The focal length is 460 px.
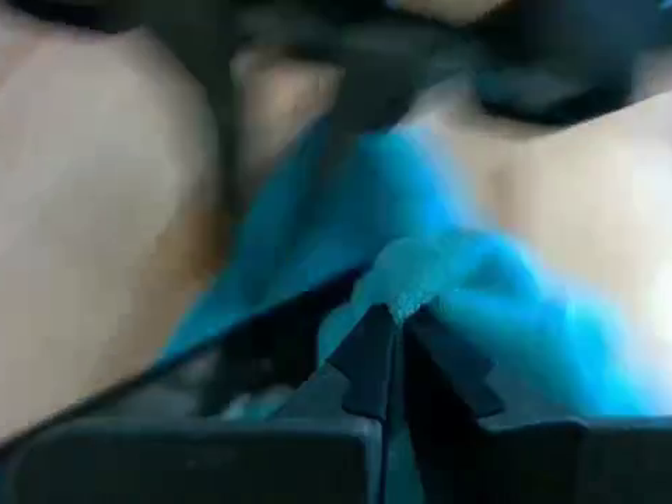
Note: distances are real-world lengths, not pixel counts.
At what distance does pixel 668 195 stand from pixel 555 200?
6.1cm

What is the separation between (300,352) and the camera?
0.141m

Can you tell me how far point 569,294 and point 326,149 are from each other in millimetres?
117

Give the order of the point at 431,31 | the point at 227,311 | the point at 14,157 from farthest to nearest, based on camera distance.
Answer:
the point at 14,157 → the point at 227,311 → the point at 431,31

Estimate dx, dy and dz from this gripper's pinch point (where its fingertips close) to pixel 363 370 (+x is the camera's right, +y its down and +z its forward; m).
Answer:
(-0.012, 0.000, -0.037)

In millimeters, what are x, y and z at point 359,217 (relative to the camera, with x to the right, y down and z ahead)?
(8, -11, 148)

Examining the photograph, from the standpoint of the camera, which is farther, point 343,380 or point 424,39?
point 424,39

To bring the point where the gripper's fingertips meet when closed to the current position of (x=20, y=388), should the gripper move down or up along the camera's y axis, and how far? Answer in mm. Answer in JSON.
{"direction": "down", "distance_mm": 23}

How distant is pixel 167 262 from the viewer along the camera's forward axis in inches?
6.58

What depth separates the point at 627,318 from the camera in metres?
0.173

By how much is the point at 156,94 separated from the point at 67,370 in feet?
0.399

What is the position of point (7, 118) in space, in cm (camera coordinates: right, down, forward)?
(-13.3, -5.4, 19.1)

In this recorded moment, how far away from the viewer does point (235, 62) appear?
0.376 feet

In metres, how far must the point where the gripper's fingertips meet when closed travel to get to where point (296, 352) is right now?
0.046

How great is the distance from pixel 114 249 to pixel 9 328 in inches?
1.55

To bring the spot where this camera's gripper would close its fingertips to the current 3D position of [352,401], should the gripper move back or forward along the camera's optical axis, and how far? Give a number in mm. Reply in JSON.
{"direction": "back", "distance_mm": 46}

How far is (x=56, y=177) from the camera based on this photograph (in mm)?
180

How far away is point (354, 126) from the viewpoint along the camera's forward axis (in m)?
0.122

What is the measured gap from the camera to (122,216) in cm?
17.4

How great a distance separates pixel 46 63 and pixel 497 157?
0.677ft

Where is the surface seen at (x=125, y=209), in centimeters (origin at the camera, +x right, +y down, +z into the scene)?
(-7.9, -1.6, 17.6)

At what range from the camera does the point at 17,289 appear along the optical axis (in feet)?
0.517

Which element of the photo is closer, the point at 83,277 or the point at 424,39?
the point at 424,39

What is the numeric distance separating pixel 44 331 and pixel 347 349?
120 millimetres

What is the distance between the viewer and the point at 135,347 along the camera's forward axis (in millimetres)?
152

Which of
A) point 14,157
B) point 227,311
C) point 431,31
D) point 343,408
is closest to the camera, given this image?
point 343,408

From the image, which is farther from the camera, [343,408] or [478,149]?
[478,149]
